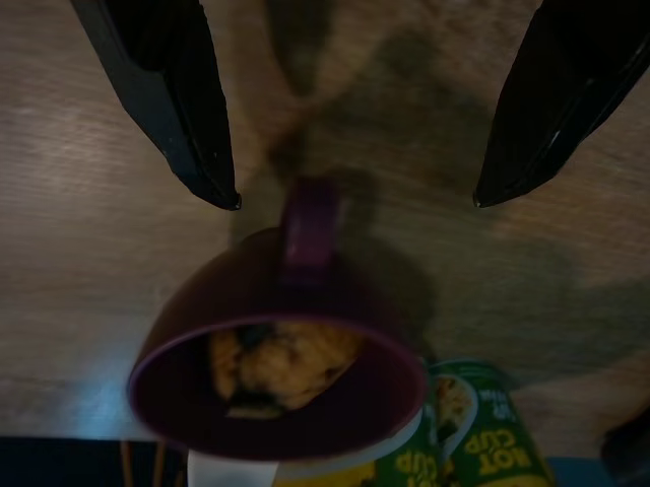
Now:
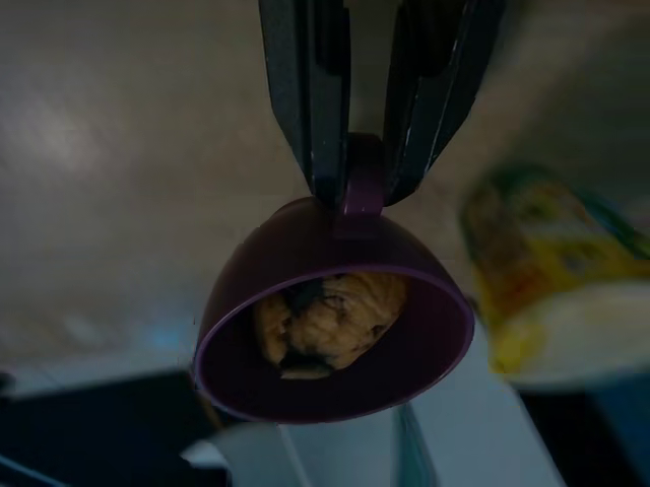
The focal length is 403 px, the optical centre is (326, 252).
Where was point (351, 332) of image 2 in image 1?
moved
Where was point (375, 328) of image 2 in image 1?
moved
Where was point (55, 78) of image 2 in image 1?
out of view
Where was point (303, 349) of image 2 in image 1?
moved
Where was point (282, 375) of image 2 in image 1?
moved
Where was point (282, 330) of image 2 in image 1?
moved
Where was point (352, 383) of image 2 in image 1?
moved
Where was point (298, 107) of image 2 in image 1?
on the gripper
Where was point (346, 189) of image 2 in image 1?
on the gripper
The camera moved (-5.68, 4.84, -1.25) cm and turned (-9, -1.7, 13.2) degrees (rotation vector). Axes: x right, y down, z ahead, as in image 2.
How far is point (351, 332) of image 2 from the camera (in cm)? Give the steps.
In image 1: it moved, so can't triangulate
Depth by eye ≈ 15.9 cm
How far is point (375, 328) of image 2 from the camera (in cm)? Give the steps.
In image 1: it moved, so can't triangulate
Depth by eye ≈ 16.0 cm
